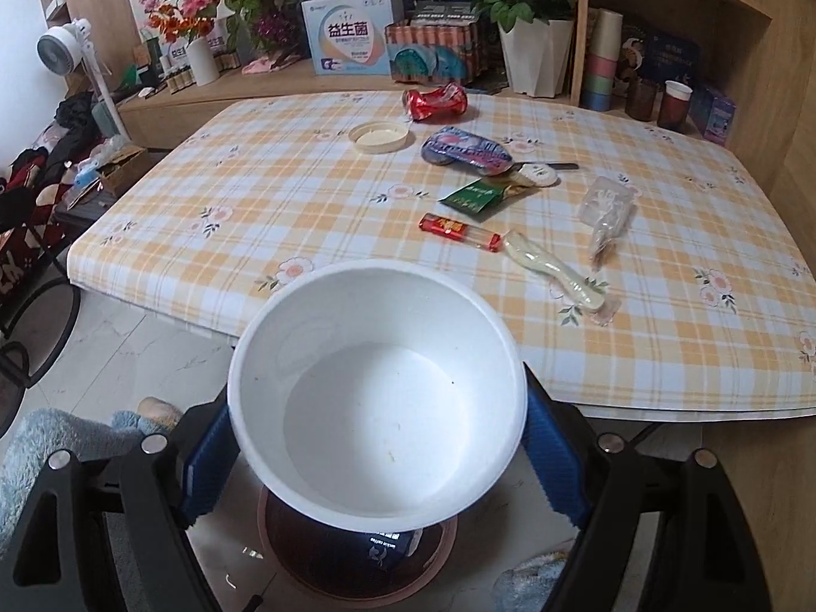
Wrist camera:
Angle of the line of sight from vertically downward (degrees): 38
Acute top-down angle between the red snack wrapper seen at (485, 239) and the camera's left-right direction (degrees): 26
